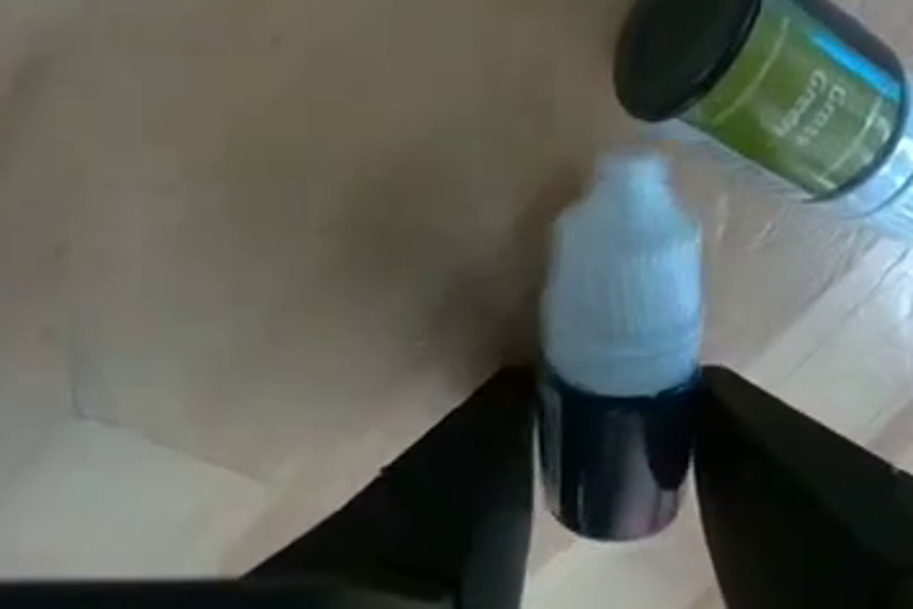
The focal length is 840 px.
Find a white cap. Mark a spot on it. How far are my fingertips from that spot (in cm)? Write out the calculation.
Where the fingertips would meet: at (628, 413), depth ≈ 10.9 cm
White cap: at (625, 264), depth ≈ 8.6 cm
Ahead = object depth - fingertip depth = 8.6 - 10.9 = -2.3 cm
Right of the fingertips ≈ -0.2 cm
Down from the fingertips ≈ -1.9 cm
Straight-line distance = √(ahead² + right² + down²) = √((-2.3)² + (-0.2)² + (-1.9)²) = 3.0 cm
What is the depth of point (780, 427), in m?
0.085
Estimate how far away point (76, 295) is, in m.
0.086
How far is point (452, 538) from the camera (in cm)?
6.3
